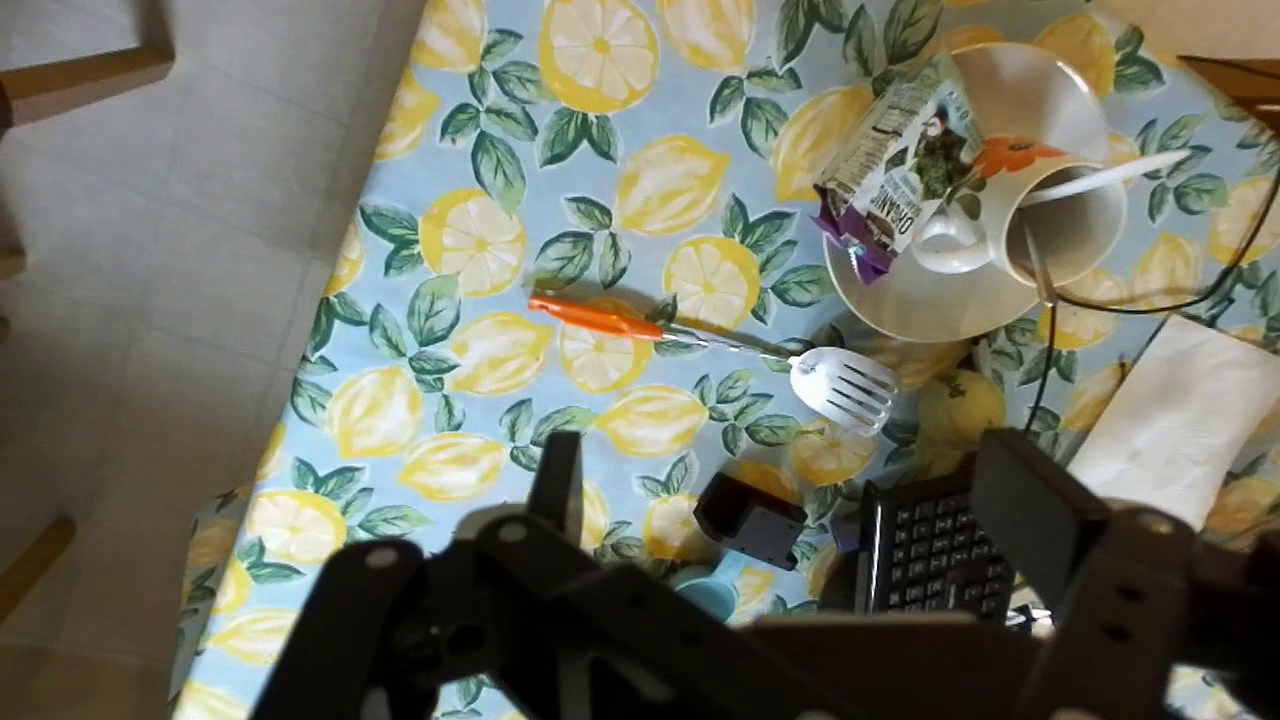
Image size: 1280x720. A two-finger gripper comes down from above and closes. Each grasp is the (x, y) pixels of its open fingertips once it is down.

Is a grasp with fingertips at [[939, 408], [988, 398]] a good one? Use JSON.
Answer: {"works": false, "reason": "too_narrow"}

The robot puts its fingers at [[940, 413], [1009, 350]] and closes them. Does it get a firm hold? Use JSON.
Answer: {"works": false, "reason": "finger_hits_object"}

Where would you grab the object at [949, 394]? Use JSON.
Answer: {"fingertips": [[924, 440], [998, 364]]}

